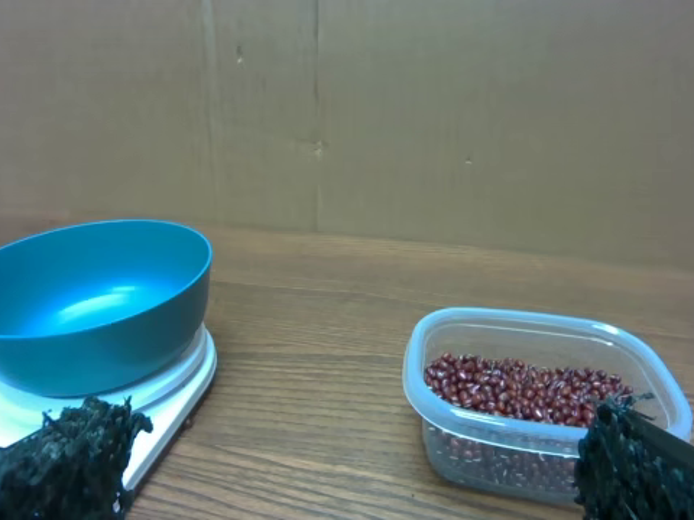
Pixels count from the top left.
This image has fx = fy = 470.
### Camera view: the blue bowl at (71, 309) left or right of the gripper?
left

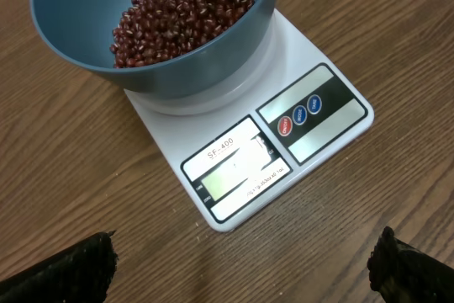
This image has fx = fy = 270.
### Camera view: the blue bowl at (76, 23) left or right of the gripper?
left

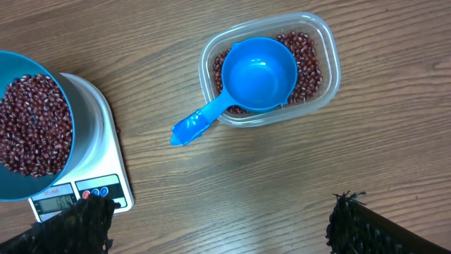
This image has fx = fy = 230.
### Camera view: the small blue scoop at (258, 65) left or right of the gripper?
right

